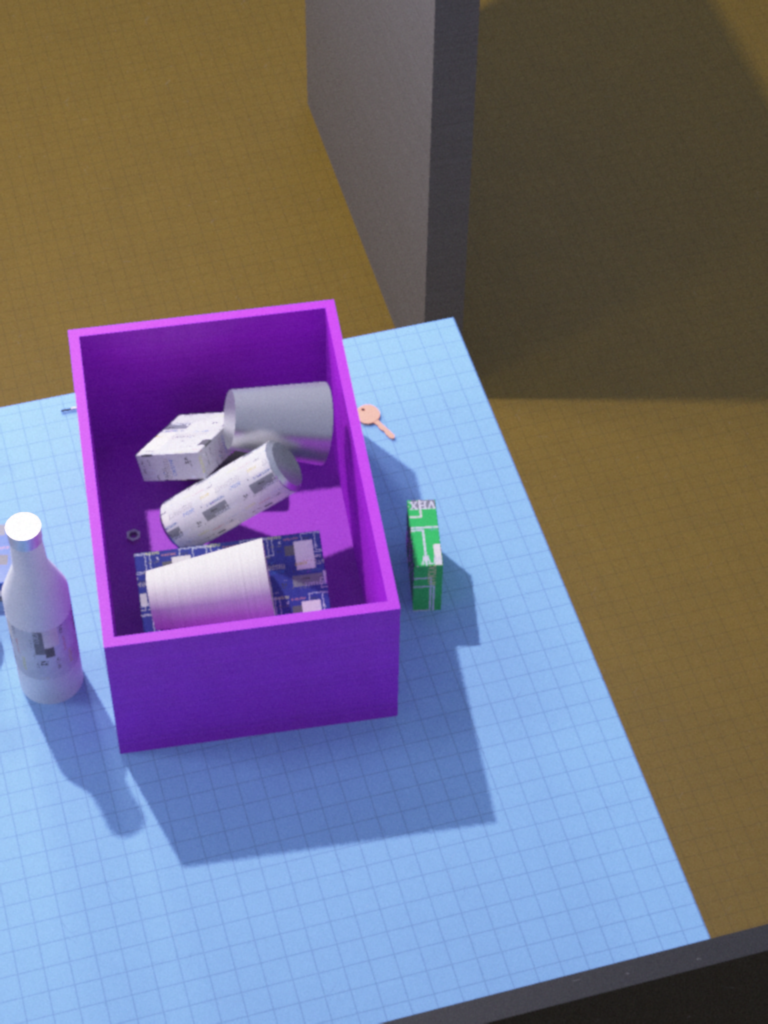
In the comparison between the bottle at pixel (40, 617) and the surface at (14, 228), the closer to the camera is the bottle at pixel (40, 617).
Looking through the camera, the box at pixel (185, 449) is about 2.1 m away.
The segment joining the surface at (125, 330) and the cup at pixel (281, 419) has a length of 0.2 m.
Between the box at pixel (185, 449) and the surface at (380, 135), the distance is 1.4 m.
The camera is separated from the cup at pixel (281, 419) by 2.1 m.
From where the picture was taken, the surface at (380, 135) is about 3.4 m away.
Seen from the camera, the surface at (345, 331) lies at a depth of 3.6 m.
